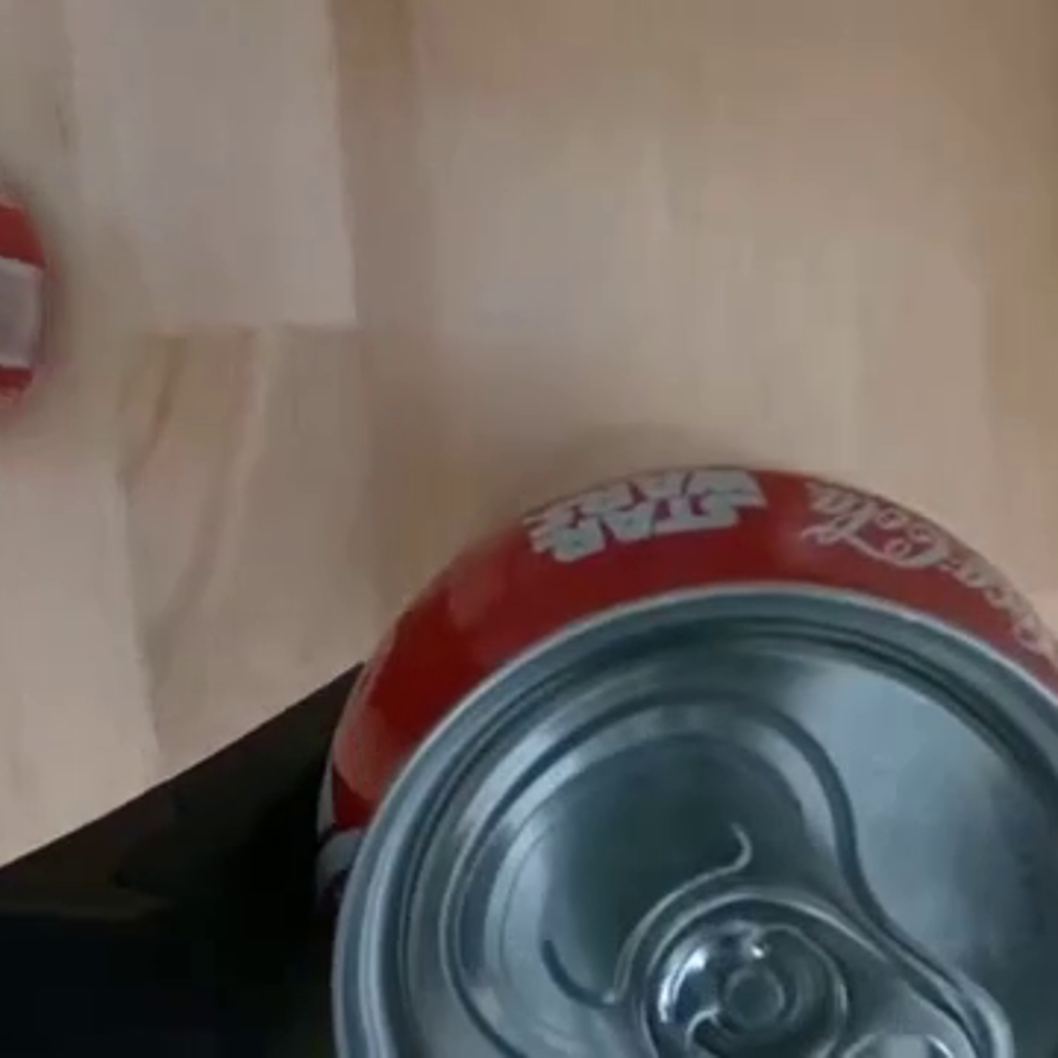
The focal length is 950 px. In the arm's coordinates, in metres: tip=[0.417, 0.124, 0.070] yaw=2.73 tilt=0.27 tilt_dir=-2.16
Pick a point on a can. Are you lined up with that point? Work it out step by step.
Can: pixel (736, 821)
Spot straight below the gripper: (701, 693)
Error right in the image ~ -0.003 m
Error up in the image ~ 0.002 m
Image right, in the arm's axes = (cos(yaw), sin(yaw)) = (cos(2.73), sin(2.73)) = (-0.916, 0.400)
Image up, in the arm's axes = (-sin(yaw), cos(yaw)) = (-0.400, -0.916)
Move = error right * image right + error up * image up = -0.003 * (-0.916, 0.400) + 0.002 * (-0.400, -0.916) = (0.002, -0.003) m
New position = tip + move = (0.417, 0.124) + (0.002, -0.003) = (0.419, 0.121) m
Length of the move = sqrt(0.002**2 + (-0.003)**2) = 0.004 m
Lined up (within 0.02 m)? 0.004 < 0.02, so yes
